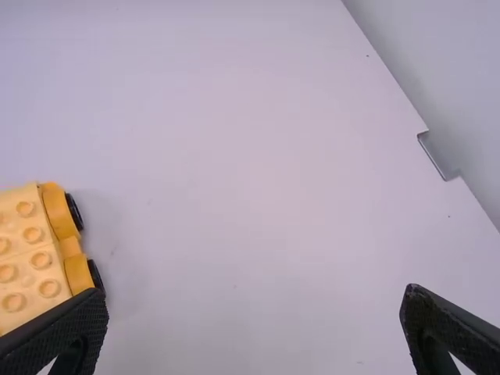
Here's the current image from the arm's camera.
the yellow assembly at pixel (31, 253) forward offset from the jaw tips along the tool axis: 0.063 meters
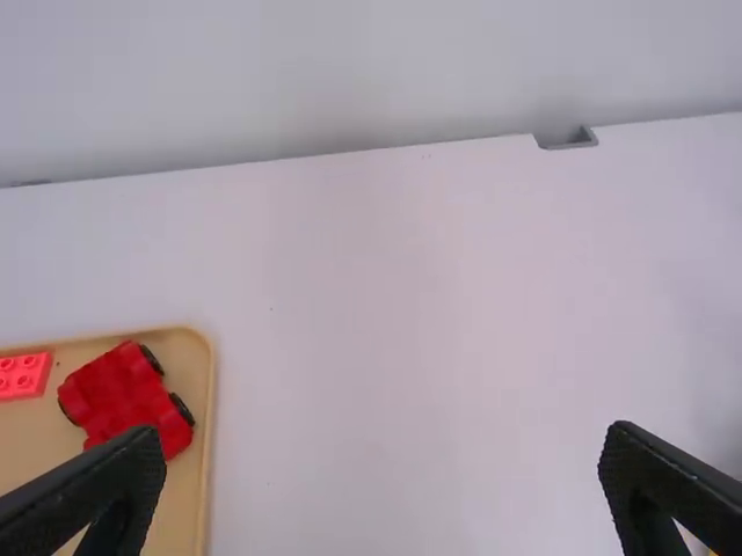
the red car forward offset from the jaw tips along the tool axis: 0.164 meters
